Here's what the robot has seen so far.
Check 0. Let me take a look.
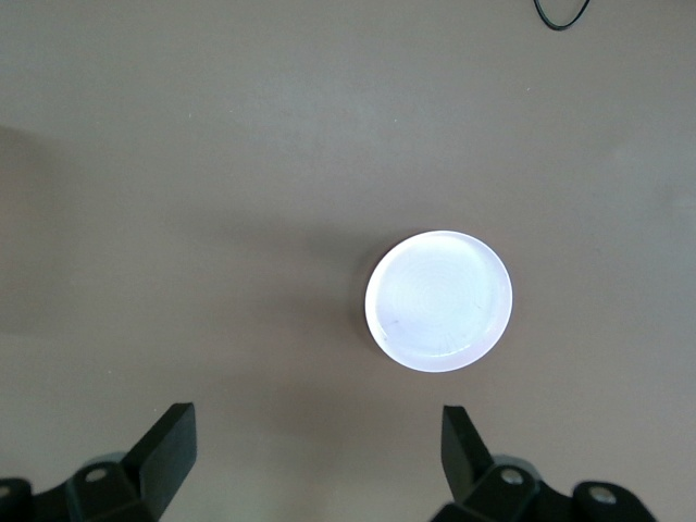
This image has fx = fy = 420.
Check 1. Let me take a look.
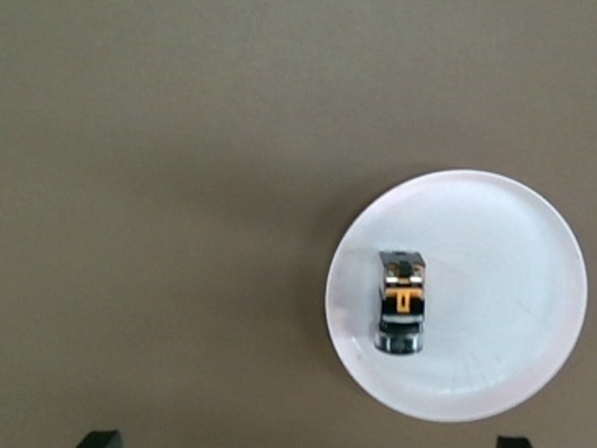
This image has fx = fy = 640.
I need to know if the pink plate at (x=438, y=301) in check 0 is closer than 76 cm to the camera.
yes
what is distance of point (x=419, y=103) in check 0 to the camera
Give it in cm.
~49.2 cm
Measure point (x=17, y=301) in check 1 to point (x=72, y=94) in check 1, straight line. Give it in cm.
~15.4 cm
